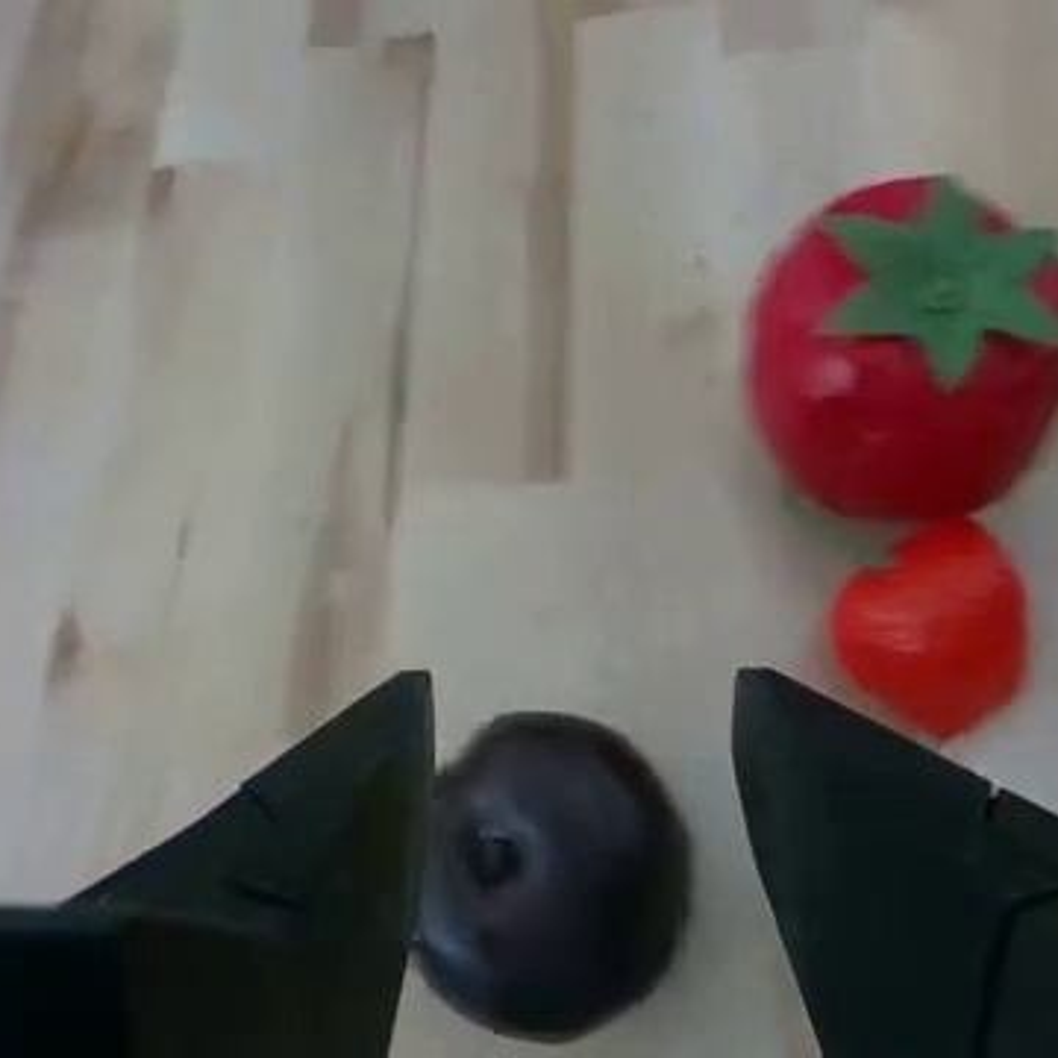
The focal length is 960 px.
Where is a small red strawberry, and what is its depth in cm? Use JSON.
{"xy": [927, 627], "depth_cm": 18.2}
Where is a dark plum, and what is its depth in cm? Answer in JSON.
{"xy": [556, 886], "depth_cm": 15.7}
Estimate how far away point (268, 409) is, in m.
0.258
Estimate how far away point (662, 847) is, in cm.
16.6
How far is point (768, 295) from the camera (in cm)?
19.1
